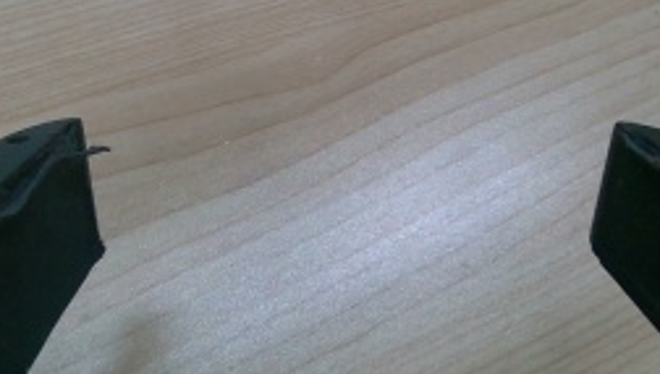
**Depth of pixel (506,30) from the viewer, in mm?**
183mm

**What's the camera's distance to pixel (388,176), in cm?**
15.1cm

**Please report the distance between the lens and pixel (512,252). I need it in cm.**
14.4cm

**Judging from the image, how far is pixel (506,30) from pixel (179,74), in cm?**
10.4cm

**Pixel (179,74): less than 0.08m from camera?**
No

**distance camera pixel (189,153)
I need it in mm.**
146mm

